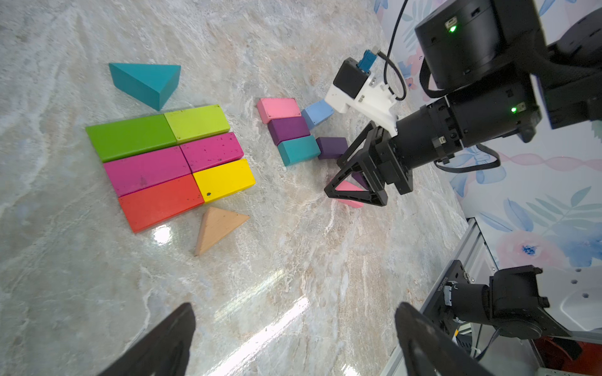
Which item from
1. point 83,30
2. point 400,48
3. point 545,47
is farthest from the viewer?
point 400,48

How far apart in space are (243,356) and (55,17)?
13.52 inches

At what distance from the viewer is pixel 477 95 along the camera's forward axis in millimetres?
194

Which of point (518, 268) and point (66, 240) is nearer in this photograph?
point (66, 240)

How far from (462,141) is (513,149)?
46.7 centimetres

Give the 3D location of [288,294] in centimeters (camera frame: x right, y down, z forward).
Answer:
(-0.9, 11.2, 24.5)

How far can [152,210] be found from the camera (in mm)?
182

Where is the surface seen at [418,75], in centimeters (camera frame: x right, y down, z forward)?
(35.2, -31.2, 61.0)

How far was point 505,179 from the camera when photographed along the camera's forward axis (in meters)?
0.533

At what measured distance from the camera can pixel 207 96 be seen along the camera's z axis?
0.254 m

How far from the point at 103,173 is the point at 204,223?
0.308 feet

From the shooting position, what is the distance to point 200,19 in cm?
27.7

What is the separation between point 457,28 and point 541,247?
644mm

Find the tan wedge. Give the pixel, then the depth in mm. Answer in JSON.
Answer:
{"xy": [217, 228], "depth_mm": 193}

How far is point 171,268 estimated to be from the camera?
0.625 feet

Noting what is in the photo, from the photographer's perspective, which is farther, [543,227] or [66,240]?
[543,227]

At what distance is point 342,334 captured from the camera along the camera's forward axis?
0.887 ft

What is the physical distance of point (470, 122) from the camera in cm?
20.1
